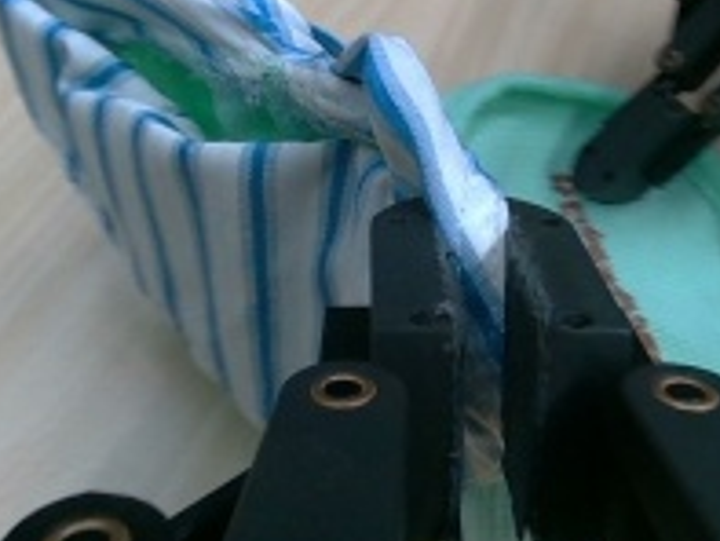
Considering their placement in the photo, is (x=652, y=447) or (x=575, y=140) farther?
(x=575, y=140)

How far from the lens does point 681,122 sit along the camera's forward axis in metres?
0.22

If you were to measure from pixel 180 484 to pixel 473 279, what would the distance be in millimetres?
125

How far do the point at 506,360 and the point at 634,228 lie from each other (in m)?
0.17

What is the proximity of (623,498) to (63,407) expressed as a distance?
16.6 cm

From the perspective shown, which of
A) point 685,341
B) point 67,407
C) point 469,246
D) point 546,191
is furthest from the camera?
point 546,191

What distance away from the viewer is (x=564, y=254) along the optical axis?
9.3 centimetres

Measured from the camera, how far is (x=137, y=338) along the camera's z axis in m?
0.22

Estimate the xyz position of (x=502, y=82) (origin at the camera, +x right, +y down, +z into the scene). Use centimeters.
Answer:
(4.9, -6.5, 26.9)

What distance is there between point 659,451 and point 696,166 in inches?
8.85

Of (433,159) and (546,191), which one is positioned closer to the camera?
(433,159)

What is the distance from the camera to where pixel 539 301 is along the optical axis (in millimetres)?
84

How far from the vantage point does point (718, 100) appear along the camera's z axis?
8.62 inches

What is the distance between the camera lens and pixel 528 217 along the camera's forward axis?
0.350 feet

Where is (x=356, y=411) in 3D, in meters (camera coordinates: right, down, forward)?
(0.000, 0.012, 0.070)

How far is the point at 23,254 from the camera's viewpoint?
22.9cm

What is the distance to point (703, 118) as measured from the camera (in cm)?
22.3
